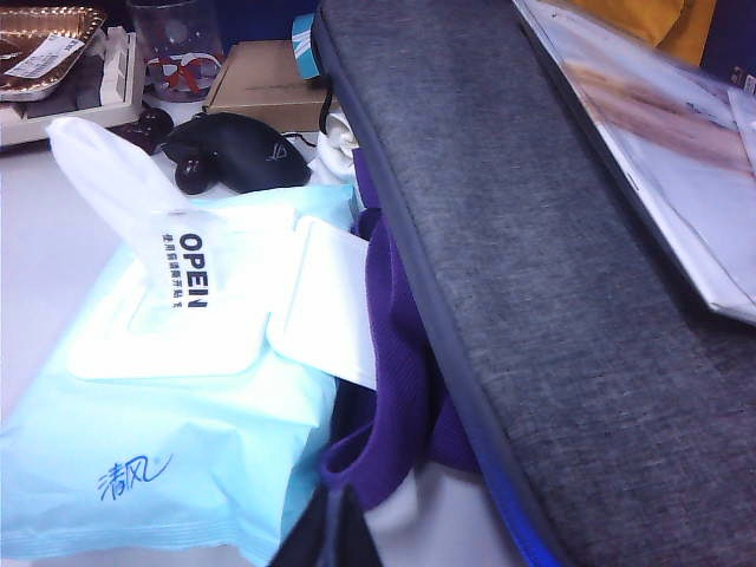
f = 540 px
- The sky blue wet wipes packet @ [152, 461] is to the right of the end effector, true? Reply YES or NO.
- NO
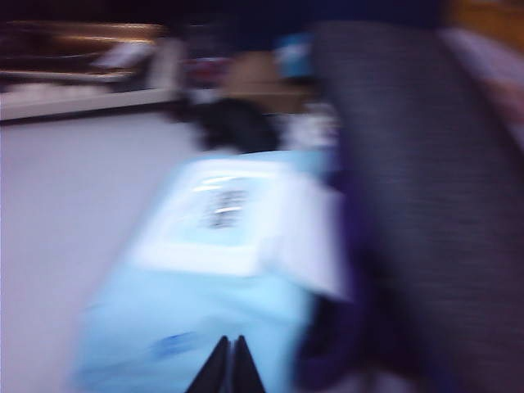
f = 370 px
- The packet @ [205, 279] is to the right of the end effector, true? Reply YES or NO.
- NO
